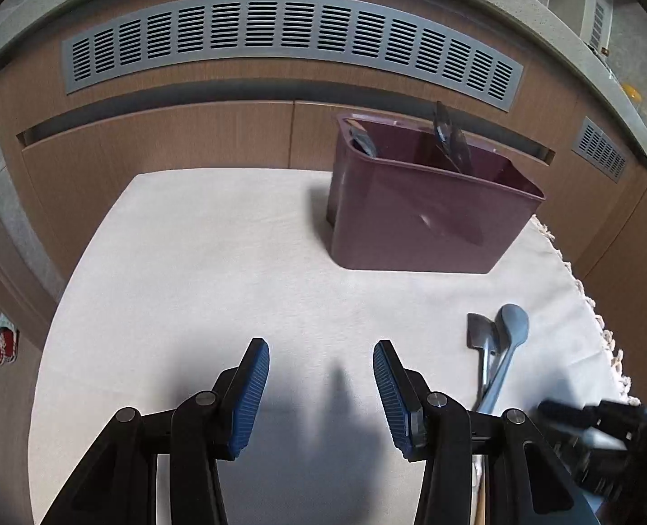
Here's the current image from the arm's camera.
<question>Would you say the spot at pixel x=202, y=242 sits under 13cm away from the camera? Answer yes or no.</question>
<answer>No</answer>
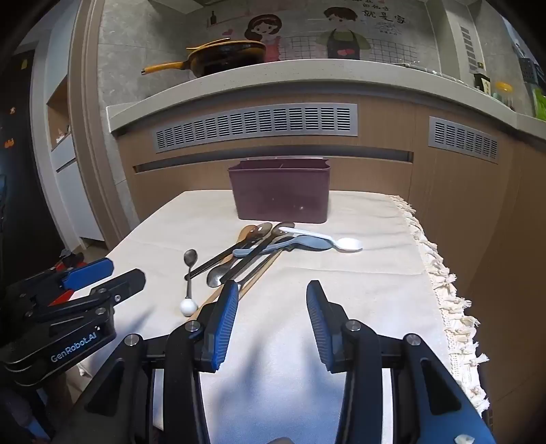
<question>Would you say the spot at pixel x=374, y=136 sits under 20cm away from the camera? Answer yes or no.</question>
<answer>No</answer>
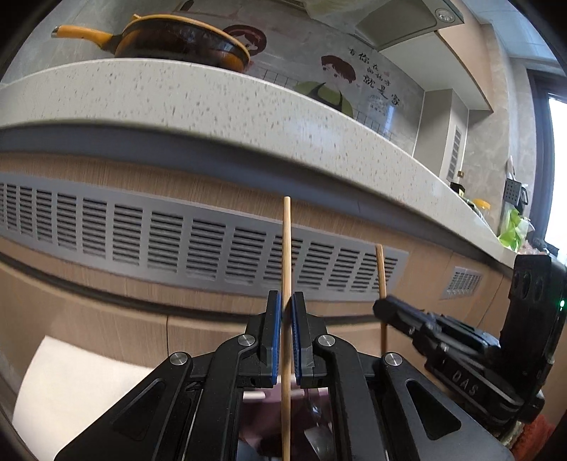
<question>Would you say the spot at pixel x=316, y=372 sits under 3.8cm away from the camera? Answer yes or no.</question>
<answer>No</answer>
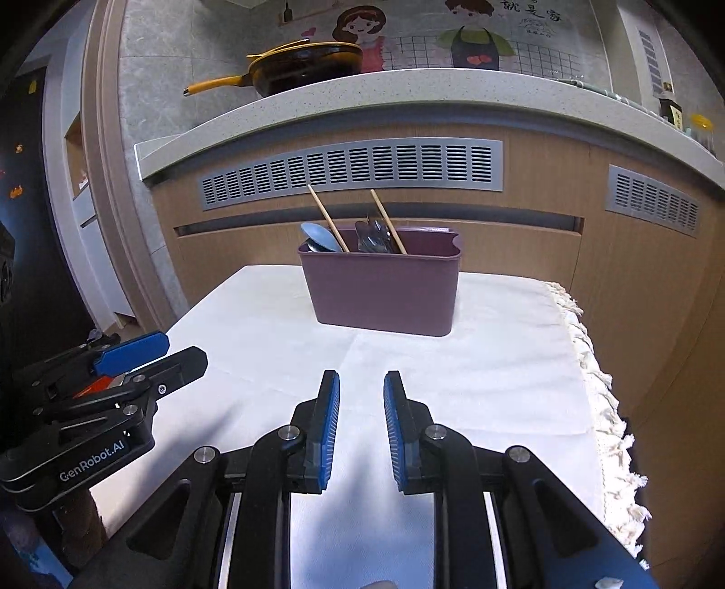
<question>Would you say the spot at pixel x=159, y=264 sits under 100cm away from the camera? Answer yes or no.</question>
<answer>Yes</answer>
